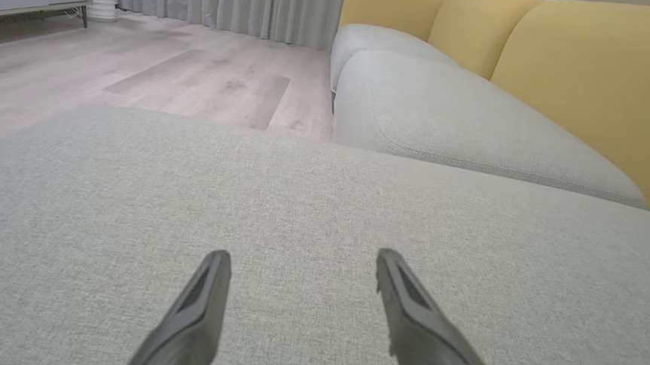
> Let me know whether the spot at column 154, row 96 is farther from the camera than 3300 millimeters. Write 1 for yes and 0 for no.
0
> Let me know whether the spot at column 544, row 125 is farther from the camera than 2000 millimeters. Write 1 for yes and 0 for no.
0
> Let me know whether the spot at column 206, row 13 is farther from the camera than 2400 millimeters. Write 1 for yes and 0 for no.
1
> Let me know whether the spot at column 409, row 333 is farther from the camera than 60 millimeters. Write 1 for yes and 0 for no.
1
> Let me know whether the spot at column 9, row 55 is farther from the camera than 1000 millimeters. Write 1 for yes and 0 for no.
1
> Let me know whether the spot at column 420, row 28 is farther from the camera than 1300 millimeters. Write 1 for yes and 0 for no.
1
